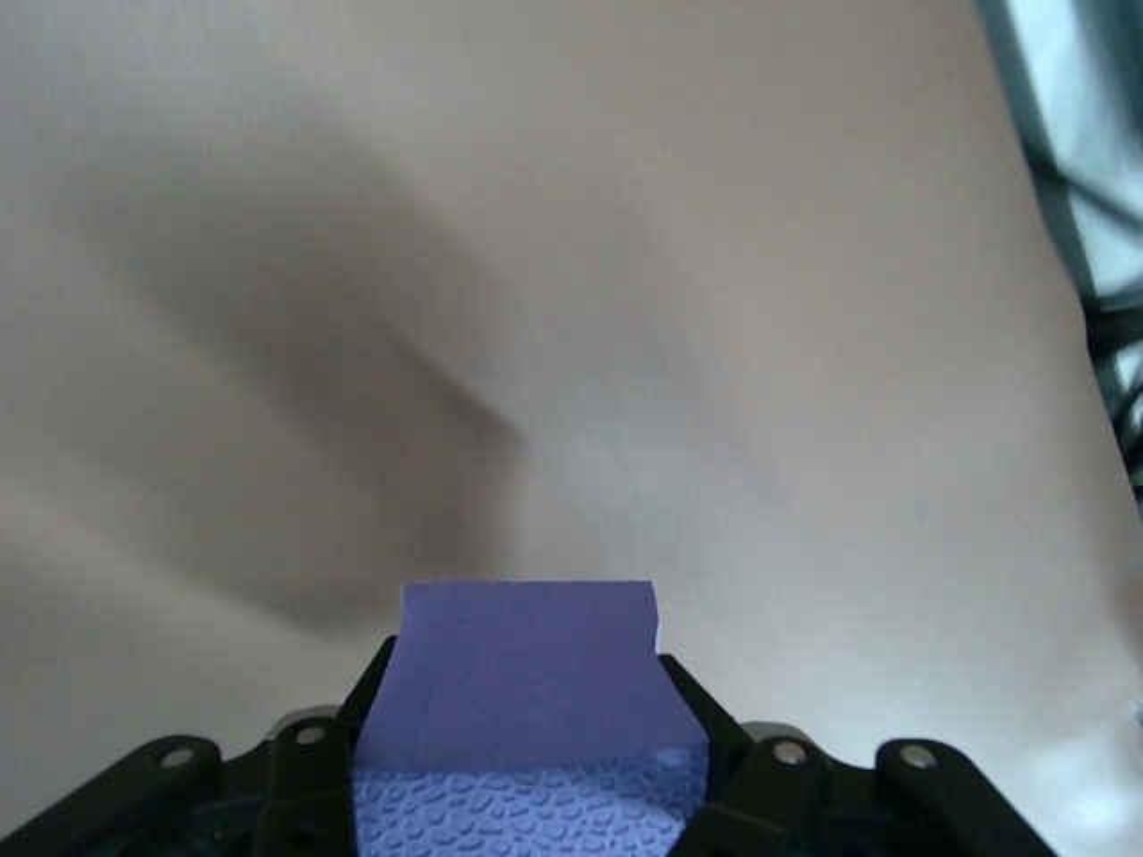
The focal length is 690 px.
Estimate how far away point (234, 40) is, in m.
0.14
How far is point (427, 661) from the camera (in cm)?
13.5
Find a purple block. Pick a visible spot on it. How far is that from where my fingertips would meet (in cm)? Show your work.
Where the fingertips would meet: pixel (533, 697), depth: about 16.4 cm
Purple block: pixel (509, 677), depth: about 13.2 cm
Forward = object depth - fingertip depth = 13.2 - 16.4 = -3.2 cm
Right of the fingertips: about -0.2 cm
Down from the fingertips: about -1.6 cm
Straight-line distance = sqrt(forward^2 + right^2 + down^2) = sqrt((-3.2)^2 + (-0.2)^2 + (-1.6)^2) = 3.6 cm
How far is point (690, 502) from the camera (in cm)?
22.9
